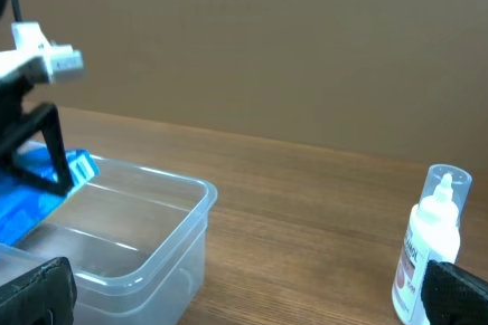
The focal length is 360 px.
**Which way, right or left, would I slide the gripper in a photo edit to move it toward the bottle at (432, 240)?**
right

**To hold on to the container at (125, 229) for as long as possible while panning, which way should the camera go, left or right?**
left

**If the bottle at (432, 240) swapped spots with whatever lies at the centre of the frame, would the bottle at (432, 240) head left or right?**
left

